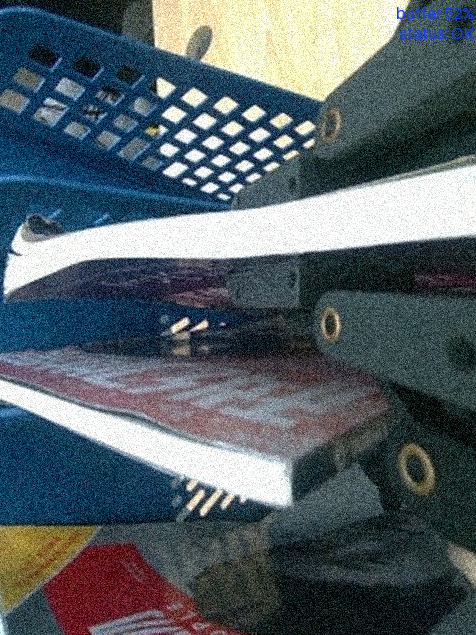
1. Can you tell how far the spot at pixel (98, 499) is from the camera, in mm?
229 mm or so.
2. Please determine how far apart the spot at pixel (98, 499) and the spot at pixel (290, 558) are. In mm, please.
They're about 102 mm apart.
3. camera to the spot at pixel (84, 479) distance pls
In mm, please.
Roughly 226 mm.
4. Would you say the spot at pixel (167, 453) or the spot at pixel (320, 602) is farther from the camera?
That would be the spot at pixel (320, 602).
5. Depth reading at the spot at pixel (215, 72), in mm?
Around 218 mm.
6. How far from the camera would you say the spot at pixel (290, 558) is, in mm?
Around 210 mm.
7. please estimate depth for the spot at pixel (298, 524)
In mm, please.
Approximately 262 mm.
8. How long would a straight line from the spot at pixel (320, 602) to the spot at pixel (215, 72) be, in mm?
I'd say 244 mm.
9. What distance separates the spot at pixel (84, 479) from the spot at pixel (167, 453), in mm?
~178 mm
